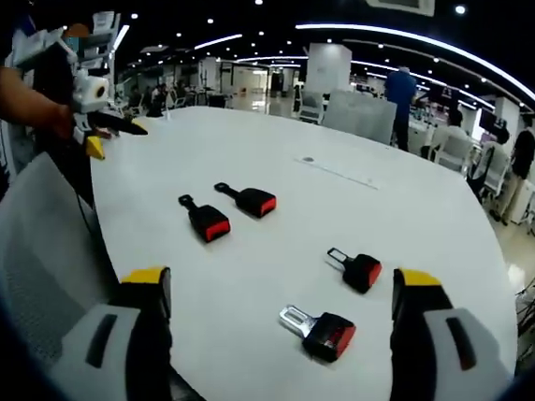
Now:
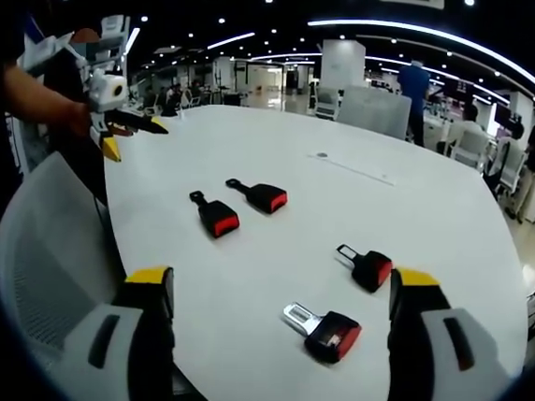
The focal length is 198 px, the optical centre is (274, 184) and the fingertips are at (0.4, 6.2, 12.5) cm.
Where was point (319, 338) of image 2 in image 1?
[318, 338]
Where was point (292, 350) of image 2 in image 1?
[289, 351]
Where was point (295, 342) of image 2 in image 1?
[292, 343]
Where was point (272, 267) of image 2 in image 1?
[265, 271]
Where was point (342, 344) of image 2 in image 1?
[339, 343]
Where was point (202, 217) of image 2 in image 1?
[192, 221]
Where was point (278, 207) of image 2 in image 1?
[267, 212]
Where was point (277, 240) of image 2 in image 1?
[268, 244]
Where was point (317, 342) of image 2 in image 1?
[316, 342]
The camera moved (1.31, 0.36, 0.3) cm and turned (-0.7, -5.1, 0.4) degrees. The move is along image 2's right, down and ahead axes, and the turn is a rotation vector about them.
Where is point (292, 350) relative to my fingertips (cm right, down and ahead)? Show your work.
Match in image 1: (289, 351)
Lens distortion: significant, but it mostly cancels in the depth
With the camera's turn undone = (289, 351) rotated by (0.7, 5.1, -0.4) degrees = (308, 349)
Disparity in x = 308 − 292 = 16 px
Pixels from centre = 308 − 274 = 34 px
Depth = (focal length × move right − pixels from centre × move ahead) ÷ disparity = (198 × 1.31 − 34 × 0.3) ÷ 16 = (259.38 − 10.2) ÷ 16 = 249.18 ÷ 16 = 15.6 cm
Right of the camera ≈ 1.9 cm
Down from the camera ≈ 17.9 cm
Offset = (right, down, depth) − fingertips = (1.9, 17.9, 15.6) − (0.4, 6.2, 12.5) = (1.5, 11.7, 3.1) cm
Is that point where the fingertips would close? no
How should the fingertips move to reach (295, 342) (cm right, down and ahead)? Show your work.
Match in image 1: (292, 343)
Lens distortion: significant, but it mostly cancels in the depth
With the camera's turn undone = (292, 343) rotated by (0.7, 5.1, -0.4) degrees = (311, 341)
Disparity in x = 311 − 295 = 16 px
Pixels from centre = 311 − 274 = 37 px
Depth = (focal length × move right − pixels from centre × move ahead) ÷ disparity = (198 × 1.31 − 37 × 0.3) ÷ 16 = (259.38 − 11.1) ÷ 16 = 248.28 ÷ 16 = 15.5 cm
Right of the camera ≈ 2.1 cm
Down from the camera ≈ 16.3 cm
Offset = (right, down, depth) − fingertips = (2.1, 16.3, 15.5) − (0.4, 6.2, 12.5) = (1.7, 10.1, 3.0) cm
Is that point where the fingertips would close? no
